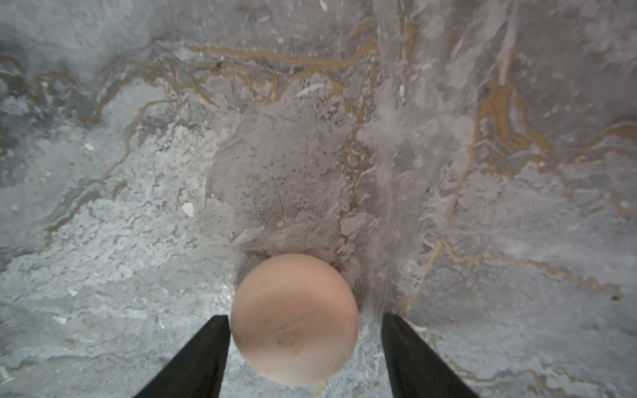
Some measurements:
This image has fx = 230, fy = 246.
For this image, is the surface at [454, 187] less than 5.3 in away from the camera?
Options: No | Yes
Yes
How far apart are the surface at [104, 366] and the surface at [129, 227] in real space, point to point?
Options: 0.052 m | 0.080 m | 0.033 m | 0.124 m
0.080 m
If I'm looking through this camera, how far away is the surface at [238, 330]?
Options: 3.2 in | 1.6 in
3.2 in
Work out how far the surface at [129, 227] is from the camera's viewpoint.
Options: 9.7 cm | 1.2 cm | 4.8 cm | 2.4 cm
9.7 cm
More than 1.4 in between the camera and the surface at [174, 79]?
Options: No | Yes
Yes
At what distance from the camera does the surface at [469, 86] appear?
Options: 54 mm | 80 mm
80 mm
